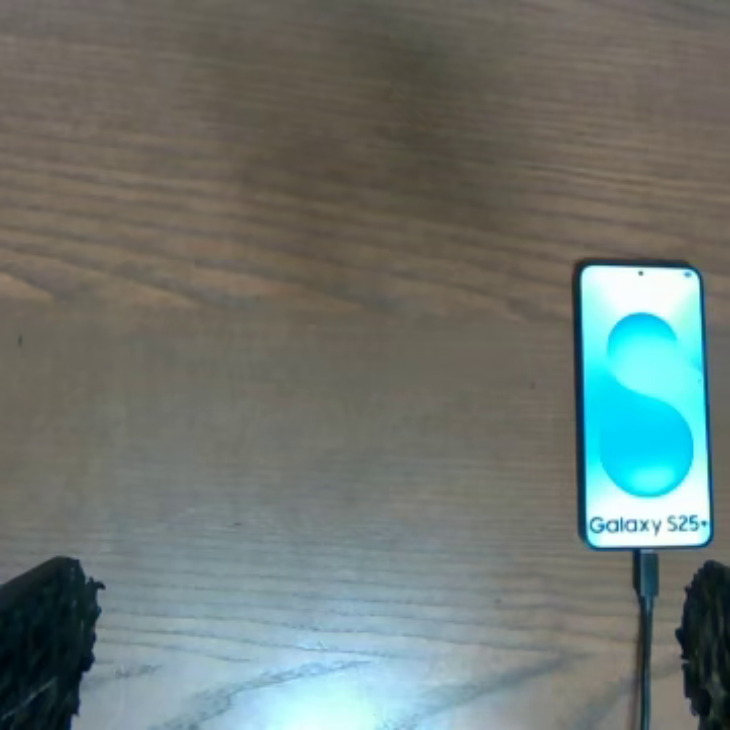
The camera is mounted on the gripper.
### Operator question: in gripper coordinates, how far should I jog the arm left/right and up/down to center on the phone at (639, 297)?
14 centimetres to the right; 6 centimetres down.

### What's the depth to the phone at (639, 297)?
37 centimetres.

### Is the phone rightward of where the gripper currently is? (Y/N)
Y.

